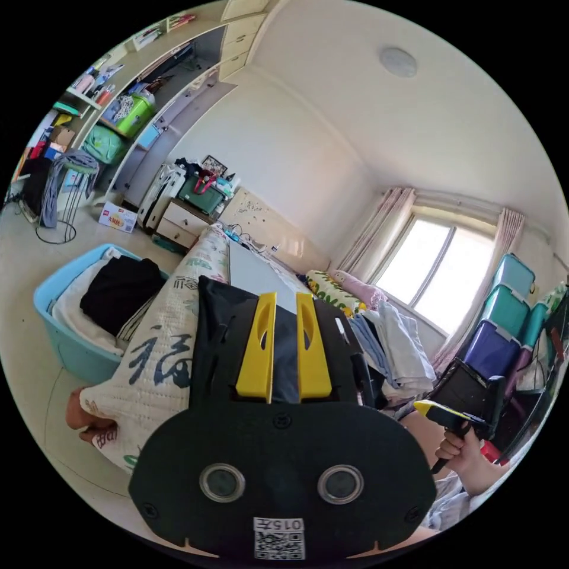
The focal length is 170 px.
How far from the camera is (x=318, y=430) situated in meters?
0.042

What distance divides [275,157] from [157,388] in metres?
2.676

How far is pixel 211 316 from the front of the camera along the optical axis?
26.5 cm

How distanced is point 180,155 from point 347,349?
8.723 feet

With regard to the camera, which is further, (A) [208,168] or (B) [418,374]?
(A) [208,168]

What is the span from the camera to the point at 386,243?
7.182 feet

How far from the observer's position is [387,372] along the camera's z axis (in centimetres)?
49.8

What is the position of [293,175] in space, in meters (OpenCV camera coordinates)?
(0.115, -1.696, 2.127)

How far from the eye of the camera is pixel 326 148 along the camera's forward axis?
206.3cm

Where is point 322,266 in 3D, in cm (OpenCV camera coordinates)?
(65.2, -41.3, 292.8)

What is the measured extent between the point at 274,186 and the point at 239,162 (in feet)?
1.959

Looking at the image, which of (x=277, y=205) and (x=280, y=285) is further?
(x=277, y=205)

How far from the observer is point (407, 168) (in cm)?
170.2

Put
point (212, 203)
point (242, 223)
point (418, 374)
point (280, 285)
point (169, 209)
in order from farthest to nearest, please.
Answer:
point (242, 223) > point (212, 203) > point (169, 209) > point (280, 285) > point (418, 374)

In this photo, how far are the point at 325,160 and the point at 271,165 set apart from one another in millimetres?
925

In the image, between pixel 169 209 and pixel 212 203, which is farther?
pixel 212 203

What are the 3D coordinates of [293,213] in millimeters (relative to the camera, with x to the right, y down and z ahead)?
(120, -1173, 2398)

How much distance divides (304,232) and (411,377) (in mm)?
2495

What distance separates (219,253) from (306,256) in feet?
6.769

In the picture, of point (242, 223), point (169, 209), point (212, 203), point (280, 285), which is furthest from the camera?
point (242, 223)

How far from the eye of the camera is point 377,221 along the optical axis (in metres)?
2.366

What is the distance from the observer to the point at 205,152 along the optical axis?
1.577 meters

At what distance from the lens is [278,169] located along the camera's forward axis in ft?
6.630
